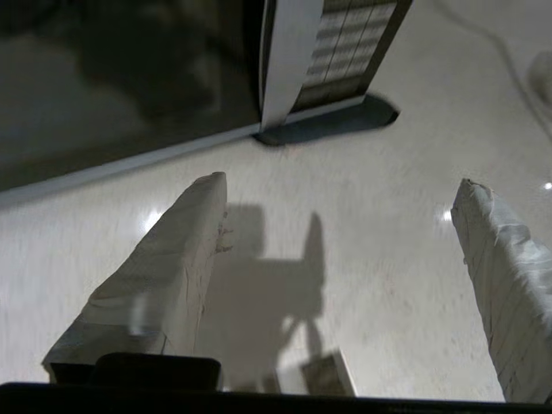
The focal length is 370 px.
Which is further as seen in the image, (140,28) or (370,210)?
(370,210)

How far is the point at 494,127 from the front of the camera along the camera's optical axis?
1.442 ft

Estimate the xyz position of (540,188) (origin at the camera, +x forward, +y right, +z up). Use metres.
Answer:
(0.416, 0.320, 0.023)

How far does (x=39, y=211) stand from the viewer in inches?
13.88

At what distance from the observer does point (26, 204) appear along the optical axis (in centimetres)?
35.4

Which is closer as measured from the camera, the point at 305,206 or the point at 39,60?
the point at 39,60

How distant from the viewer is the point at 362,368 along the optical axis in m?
0.324

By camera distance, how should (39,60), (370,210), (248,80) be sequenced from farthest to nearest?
(370,210), (248,80), (39,60)

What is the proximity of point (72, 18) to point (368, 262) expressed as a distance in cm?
29.9

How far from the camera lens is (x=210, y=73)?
271mm

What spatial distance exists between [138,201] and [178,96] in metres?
0.130

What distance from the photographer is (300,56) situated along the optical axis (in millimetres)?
252

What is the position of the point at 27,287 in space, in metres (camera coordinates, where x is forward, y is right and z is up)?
(0.329, -0.212, -0.069)

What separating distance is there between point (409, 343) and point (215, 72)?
29.0 cm

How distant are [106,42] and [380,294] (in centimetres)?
29.8

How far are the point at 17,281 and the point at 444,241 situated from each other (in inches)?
15.88

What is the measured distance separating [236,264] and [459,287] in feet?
0.745

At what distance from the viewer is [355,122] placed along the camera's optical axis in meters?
0.401

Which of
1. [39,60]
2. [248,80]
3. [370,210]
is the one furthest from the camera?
[370,210]

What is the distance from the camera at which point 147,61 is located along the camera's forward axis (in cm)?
24.0

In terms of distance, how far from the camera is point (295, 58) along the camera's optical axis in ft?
0.829

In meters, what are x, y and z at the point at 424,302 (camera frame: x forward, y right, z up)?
(0.351, 0.146, -0.095)

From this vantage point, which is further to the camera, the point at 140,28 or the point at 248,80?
the point at 248,80
